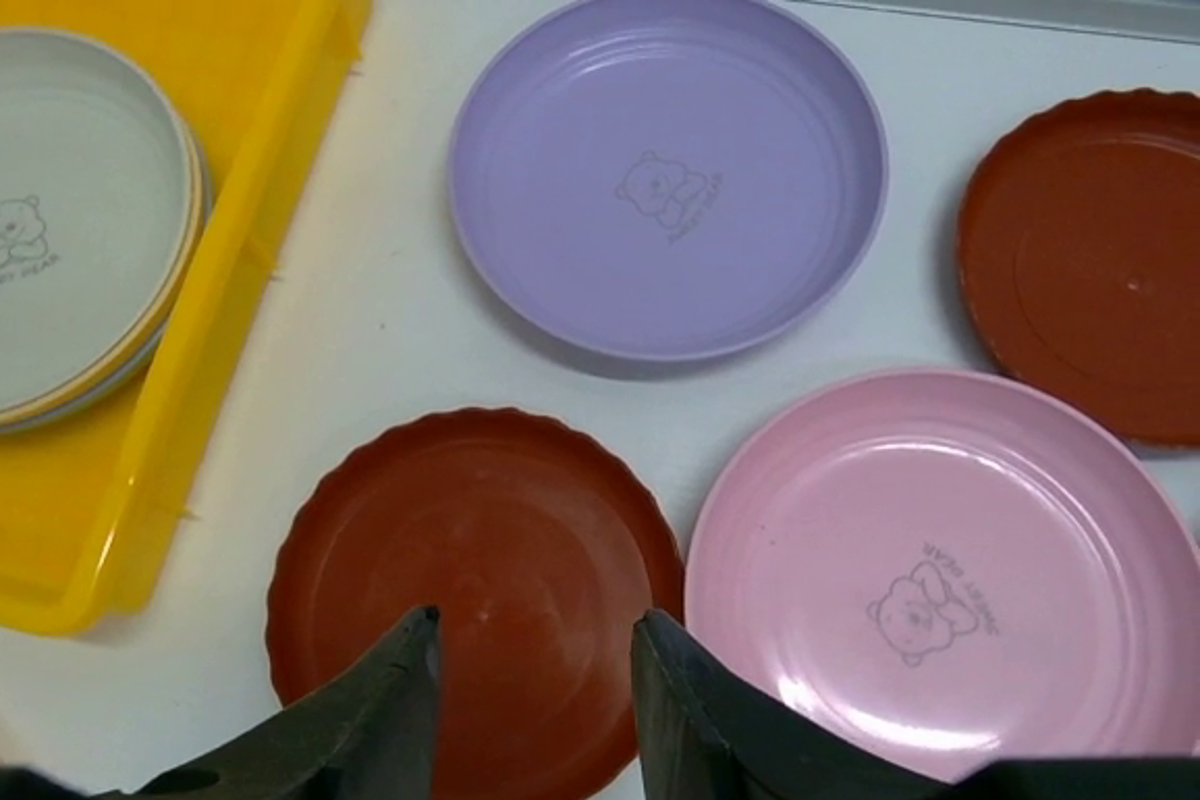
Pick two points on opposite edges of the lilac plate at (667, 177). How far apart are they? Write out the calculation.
Real span: about 19.9 cm
Edges: (451, 180), (885, 180)
Span in pixels = 885 - 451 = 434 px
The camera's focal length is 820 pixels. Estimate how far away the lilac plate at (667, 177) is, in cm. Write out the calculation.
Depth = focal length * real span / span in pixels = 820 * 19.9 / 434 = 37.6 cm
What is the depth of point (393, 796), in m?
0.100
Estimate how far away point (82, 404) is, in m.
0.357
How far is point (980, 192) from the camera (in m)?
0.373
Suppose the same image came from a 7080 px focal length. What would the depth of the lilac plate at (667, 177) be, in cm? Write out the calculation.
Depth = focal length * real span / span in pixels = 7080 * 19.9 / 434 = 324.6 cm
